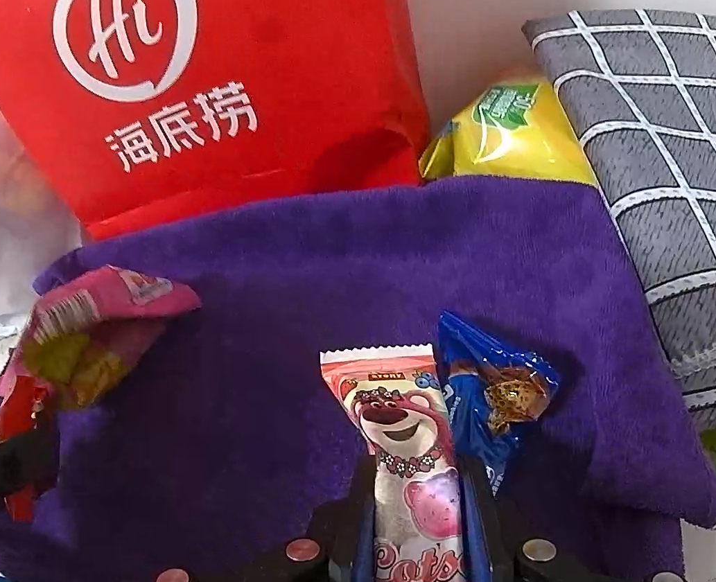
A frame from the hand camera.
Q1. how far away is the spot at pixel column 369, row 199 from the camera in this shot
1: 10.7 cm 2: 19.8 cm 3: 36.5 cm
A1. 2

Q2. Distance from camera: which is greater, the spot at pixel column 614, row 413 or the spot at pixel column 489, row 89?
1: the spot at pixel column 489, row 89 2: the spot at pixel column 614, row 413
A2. 1

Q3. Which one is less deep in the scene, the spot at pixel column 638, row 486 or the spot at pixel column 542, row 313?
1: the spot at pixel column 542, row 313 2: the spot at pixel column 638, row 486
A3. 2

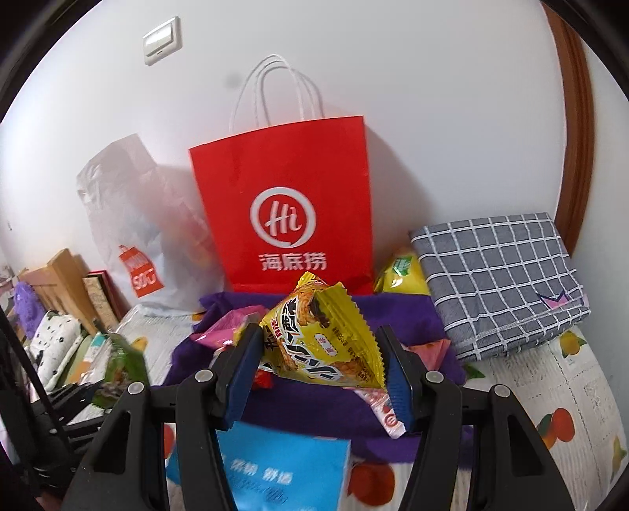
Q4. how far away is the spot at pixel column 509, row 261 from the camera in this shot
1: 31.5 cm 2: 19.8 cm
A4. 1

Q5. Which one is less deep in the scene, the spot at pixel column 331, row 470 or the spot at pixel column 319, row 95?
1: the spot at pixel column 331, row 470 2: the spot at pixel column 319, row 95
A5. 1

